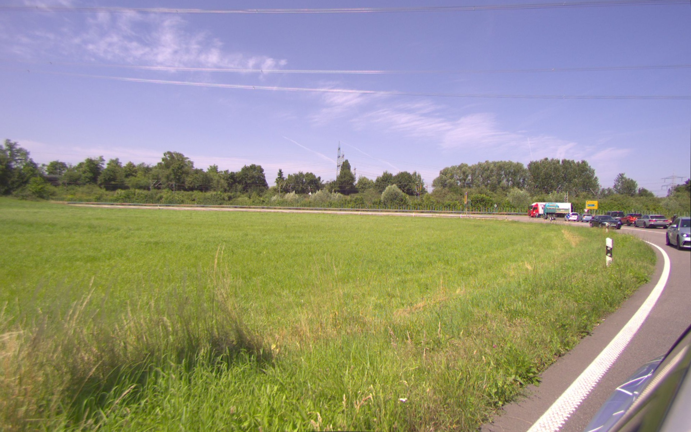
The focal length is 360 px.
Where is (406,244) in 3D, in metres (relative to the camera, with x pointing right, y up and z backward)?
(4.06, -1.97, -22.03)

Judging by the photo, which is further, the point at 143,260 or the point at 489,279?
the point at 143,260

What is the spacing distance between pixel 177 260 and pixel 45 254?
522 centimetres

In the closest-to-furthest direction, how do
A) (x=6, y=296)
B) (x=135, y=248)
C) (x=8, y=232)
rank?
(x=6, y=296) < (x=135, y=248) < (x=8, y=232)

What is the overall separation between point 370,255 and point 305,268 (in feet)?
16.4

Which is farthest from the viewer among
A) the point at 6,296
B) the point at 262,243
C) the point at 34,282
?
the point at 262,243

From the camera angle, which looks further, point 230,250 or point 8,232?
point 8,232

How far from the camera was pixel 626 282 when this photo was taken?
22.9ft

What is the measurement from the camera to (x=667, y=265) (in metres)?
10.4

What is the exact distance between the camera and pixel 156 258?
49.8ft

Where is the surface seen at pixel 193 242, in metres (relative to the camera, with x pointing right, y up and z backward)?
(-8.29, -1.66, -20.02)

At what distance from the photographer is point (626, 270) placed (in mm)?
7102

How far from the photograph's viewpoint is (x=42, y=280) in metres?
10.8

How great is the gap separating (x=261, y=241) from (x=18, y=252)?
1121cm

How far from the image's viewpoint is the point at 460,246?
22.7 metres

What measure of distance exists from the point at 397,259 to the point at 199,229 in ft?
60.2

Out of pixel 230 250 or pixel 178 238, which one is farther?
pixel 178 238

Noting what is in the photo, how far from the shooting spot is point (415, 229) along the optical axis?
3663cm

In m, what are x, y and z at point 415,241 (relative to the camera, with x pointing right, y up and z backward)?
(5.31, -2.01, -25.24)

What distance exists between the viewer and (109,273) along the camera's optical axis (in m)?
12.3

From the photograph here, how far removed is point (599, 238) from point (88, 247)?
29.4 meters

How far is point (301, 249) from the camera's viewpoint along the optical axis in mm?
19747

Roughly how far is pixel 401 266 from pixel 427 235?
1692cm
